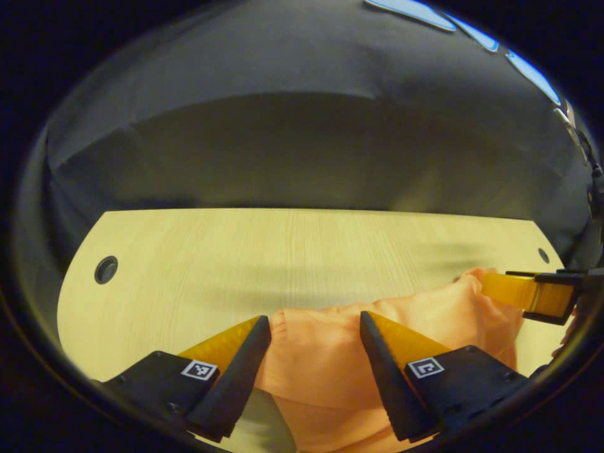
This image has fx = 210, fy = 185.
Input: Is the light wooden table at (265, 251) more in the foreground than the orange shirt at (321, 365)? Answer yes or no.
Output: no
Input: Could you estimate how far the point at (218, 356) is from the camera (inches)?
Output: 3.2
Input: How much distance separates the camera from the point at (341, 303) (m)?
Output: 0.227
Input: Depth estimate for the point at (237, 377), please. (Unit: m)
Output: 0.065
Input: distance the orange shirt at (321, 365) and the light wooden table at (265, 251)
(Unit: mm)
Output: 192
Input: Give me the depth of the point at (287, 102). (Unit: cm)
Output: 20.8
